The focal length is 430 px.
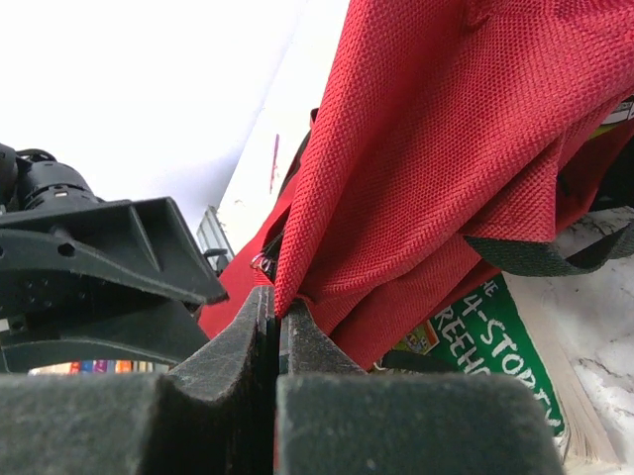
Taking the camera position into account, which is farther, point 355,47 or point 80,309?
point 80,309

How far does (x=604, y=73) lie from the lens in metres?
0.117

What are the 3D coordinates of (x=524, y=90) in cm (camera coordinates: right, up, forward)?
(6.0, 4.3, 12.7)

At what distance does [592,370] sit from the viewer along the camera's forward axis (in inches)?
8.99

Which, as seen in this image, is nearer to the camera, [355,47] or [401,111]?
[355,47]

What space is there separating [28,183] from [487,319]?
30.6cm

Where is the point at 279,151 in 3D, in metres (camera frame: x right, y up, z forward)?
(-0.058, 0.131, 0.655)

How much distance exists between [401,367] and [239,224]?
0.495 m

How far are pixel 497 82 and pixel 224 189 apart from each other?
0.789 metres

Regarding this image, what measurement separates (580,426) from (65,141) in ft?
2.670

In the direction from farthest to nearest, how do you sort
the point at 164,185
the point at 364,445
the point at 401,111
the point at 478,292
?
the point at 164,185
the point at 478,292
the point at 401,111
the point at 364,445

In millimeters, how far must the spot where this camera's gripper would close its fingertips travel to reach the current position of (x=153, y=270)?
95

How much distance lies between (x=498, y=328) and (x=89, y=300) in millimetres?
238

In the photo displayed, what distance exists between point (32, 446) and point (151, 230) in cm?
22.5

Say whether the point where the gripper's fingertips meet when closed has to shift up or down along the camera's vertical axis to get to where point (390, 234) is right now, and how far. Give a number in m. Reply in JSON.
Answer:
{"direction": "up", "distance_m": 0.021}

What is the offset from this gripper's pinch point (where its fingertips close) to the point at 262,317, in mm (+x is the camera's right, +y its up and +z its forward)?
(-1, 0, -41)

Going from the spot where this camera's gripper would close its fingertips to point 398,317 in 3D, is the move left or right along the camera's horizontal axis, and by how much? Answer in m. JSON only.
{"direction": "right", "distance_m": 0.047}

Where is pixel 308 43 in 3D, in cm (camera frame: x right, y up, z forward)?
(-1.4, 31.2, 68.9)

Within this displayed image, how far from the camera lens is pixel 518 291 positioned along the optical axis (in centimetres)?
25.6

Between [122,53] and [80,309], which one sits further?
[122,53]

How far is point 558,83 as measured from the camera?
0.122m

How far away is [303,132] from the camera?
0.608 m

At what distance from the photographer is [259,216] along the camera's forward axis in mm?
654

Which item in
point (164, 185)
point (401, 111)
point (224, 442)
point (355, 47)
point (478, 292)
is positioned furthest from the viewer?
point (164, 185)

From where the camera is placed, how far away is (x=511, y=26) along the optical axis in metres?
0.130

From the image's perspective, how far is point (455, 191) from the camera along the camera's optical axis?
0.136 m

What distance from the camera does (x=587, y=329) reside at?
23.6 centimetres
